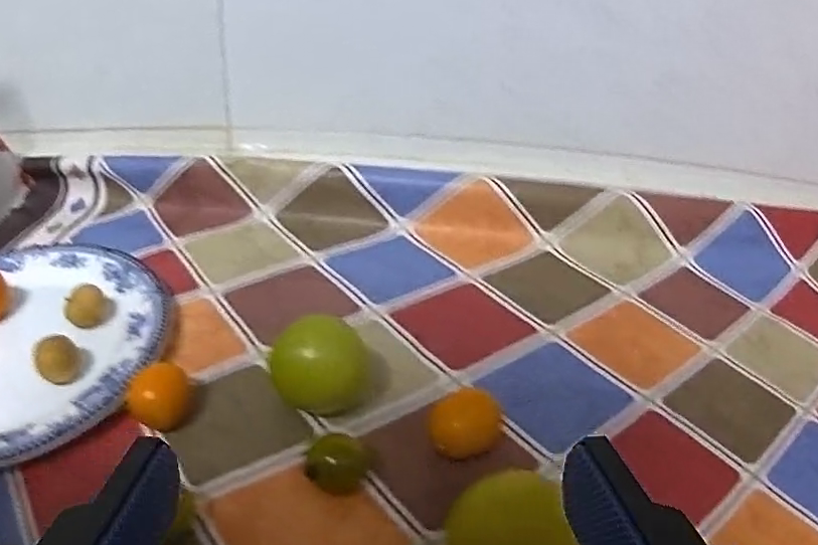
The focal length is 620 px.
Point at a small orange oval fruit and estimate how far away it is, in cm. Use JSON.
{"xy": [465, 422], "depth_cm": 27.7}
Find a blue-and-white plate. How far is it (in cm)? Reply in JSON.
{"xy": [1, 413], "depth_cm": 29.6}
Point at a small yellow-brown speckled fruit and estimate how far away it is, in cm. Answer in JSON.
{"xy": [57, 359], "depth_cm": 30.9}
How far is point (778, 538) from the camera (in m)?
0.232
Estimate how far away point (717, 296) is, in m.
0.403
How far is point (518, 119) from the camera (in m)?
0.459
